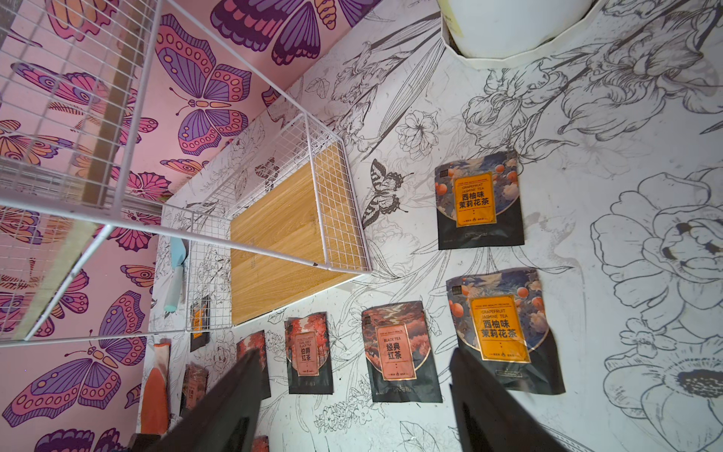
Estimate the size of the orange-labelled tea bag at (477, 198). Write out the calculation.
Physical span ≈ 8.6 cm
Opposite edges: (475, 158), (481, 246)
Span in the image = sqrt((481 - 475)^2 + (246 - 158)^2) = 88 px
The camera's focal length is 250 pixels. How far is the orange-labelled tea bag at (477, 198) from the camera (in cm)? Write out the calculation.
Depth = focal length * physical span / span in the image = 250 * 8.6 / 88 = 24.4 cm
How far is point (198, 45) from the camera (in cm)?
45.1
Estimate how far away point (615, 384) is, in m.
0.180
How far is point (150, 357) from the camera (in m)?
0.635
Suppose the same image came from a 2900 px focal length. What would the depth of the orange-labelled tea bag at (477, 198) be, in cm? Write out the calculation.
Depth = focal length * physical span / span in the image = 2900 * 8.6 / 88 = 283.4 cm
